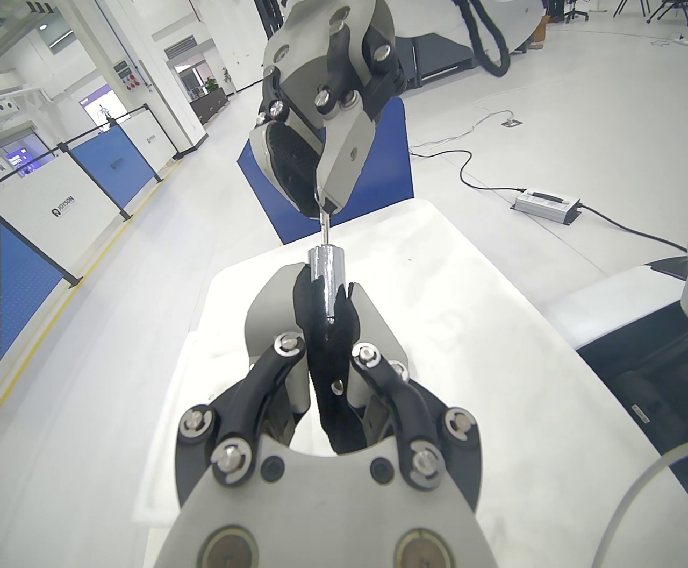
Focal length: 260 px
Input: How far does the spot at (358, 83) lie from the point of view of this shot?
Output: 11.9 cm
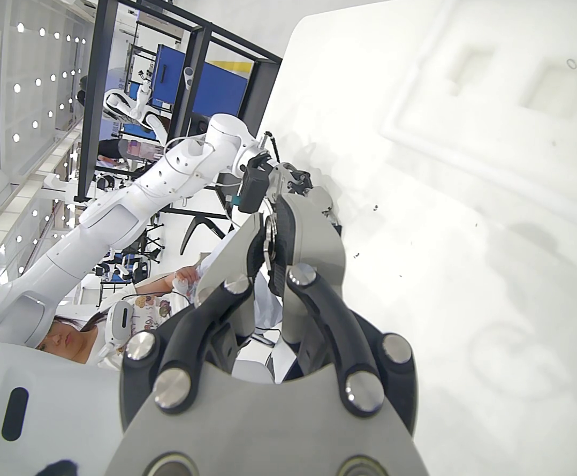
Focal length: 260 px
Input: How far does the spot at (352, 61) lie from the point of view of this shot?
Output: 44.6 cm
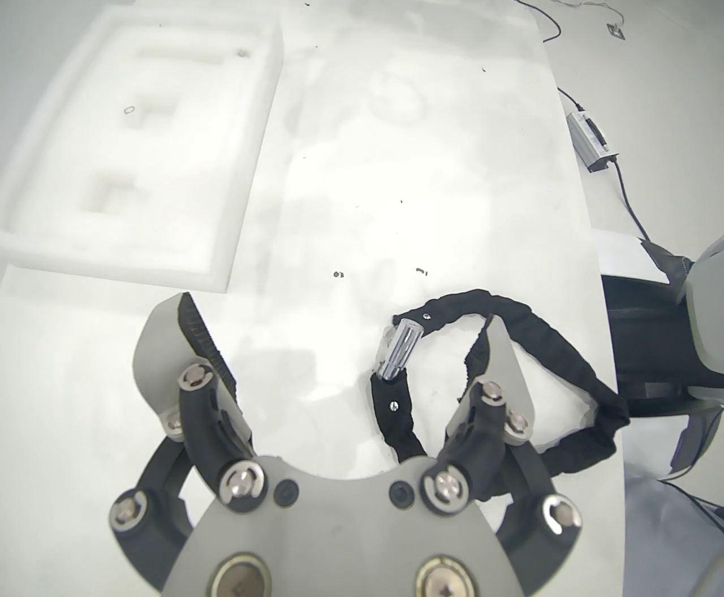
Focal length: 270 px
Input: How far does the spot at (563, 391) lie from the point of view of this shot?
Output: 24.8 cm
